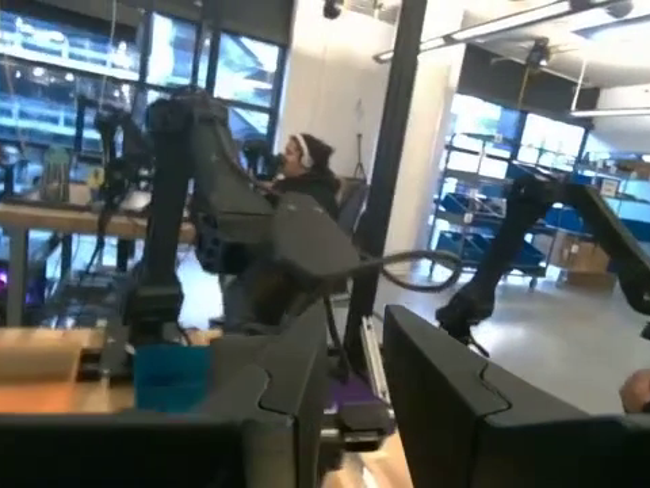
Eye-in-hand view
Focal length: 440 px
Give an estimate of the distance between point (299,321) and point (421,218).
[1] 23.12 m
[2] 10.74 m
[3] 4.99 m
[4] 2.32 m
[3] 4.99 m
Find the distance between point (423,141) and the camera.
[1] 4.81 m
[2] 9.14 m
[1] 4.81 m
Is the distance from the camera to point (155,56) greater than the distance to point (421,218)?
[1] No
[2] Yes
[1] No
